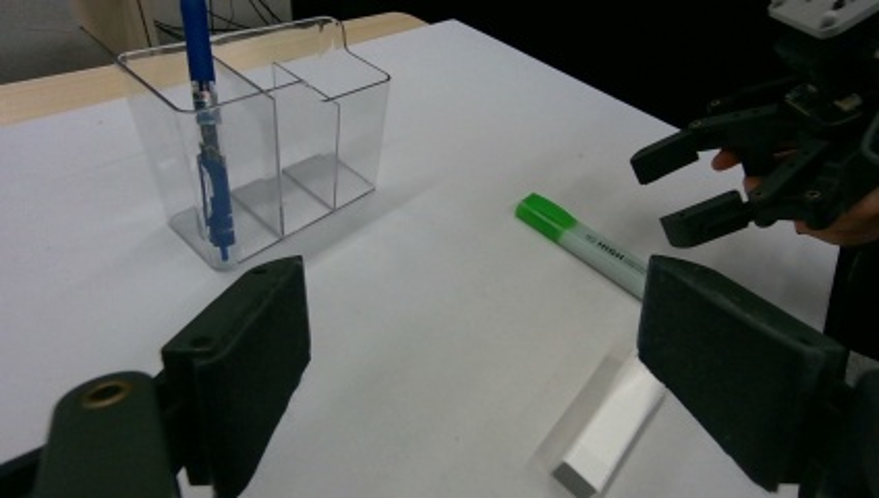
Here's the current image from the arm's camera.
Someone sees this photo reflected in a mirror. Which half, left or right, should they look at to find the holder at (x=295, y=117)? right
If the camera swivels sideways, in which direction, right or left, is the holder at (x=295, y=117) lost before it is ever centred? right
